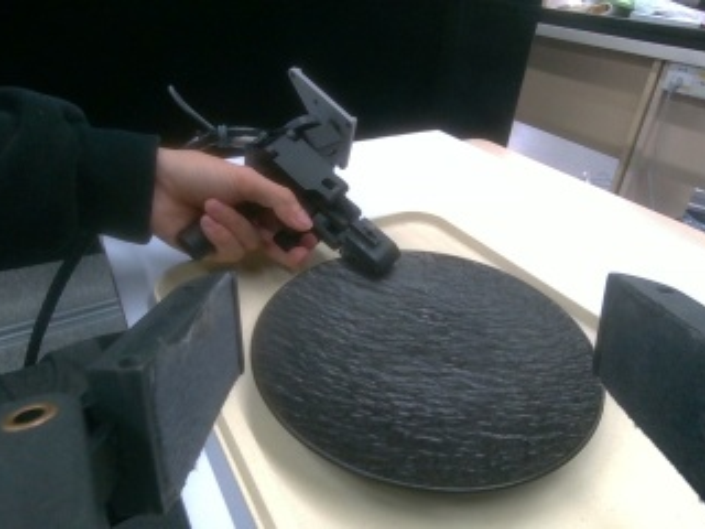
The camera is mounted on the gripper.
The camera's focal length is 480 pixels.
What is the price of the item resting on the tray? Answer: The price cannot be determined from the photo.
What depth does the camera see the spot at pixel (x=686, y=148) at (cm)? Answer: 117.9 cm
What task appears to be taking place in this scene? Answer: A person appears to be holding a dark handheld device against the edge of a black plate, possibly to grip or scan it.
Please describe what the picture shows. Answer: The picture shows a hand in a dark sleeve holding a black device at the rim of a round, textured black plate on a cream tray, with dark gripper jaws visible on either side.
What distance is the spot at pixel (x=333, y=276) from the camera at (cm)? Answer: 35.1 cm
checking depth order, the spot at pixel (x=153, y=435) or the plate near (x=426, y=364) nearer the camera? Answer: the spot at pixel (x=153, y=435)
